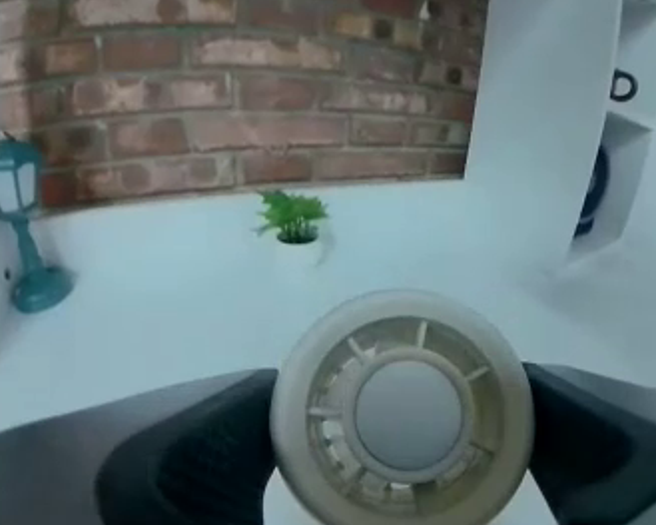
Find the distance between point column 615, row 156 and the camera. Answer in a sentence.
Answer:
Its depth is about 407 mm.
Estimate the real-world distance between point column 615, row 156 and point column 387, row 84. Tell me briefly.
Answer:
Around 491 mm.
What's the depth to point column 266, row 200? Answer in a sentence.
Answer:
It's 362 mm away.
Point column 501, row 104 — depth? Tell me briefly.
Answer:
Depth: 397 mm.
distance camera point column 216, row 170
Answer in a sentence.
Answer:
That's 465 mm.
